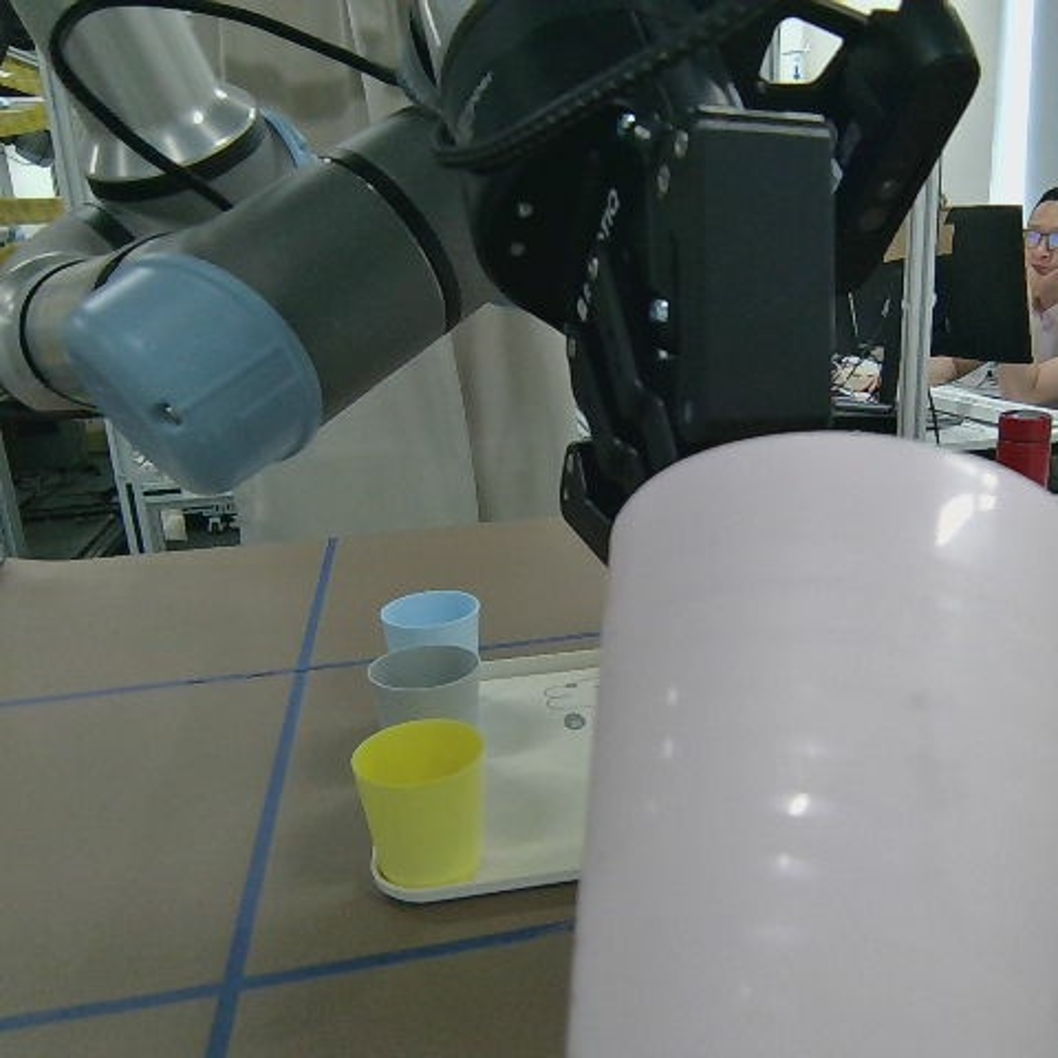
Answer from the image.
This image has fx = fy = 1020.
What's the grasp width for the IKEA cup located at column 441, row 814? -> About 6.9 cm
